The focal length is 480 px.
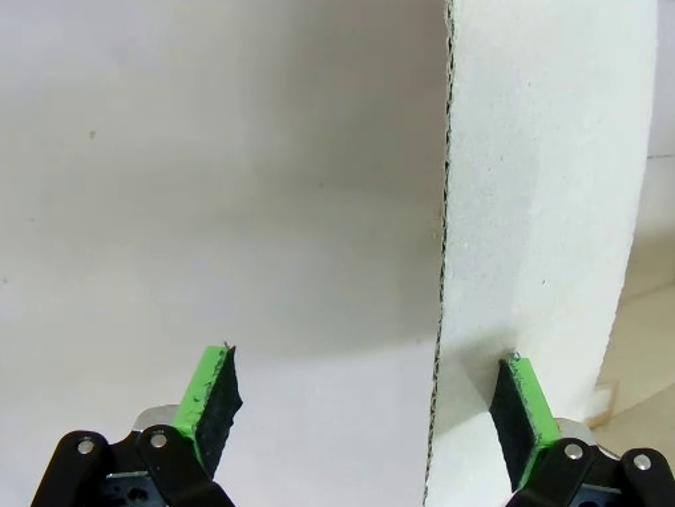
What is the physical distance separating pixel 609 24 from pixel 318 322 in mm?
223

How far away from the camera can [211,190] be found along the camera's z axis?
237 millimetres

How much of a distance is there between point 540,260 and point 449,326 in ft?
0.108

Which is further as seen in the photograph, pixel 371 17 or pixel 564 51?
pixel 371 17

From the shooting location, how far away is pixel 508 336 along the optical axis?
13.1 cm

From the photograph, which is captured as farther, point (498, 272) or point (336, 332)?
point (336, 332)

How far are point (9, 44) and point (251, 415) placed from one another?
0.853ft

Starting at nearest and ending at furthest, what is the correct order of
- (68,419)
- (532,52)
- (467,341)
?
1. (532,52)
2. (467,341)
3. (68,419)

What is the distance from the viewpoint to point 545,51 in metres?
0.102

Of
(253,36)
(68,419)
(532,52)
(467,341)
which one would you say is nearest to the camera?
(532,52)

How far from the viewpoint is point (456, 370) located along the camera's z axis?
0.126 meters

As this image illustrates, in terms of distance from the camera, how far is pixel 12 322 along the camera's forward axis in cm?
23.3

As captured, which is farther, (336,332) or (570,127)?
(336,332)

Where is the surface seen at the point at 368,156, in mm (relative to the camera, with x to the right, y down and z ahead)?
(17, -51, 253)

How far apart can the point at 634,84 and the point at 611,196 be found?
0.035 meters

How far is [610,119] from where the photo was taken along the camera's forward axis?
12.0 centimetres

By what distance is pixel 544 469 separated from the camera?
0.085 meters

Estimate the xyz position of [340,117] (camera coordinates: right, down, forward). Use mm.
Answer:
(2, -69, 240)

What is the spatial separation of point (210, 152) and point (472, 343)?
0.532 ft

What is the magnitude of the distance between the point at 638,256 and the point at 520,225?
28.8cm

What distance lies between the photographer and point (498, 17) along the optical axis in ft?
0.309

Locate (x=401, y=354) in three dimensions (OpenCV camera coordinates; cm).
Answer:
(4.3, 6.7, 31.3)

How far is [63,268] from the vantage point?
0.755ft
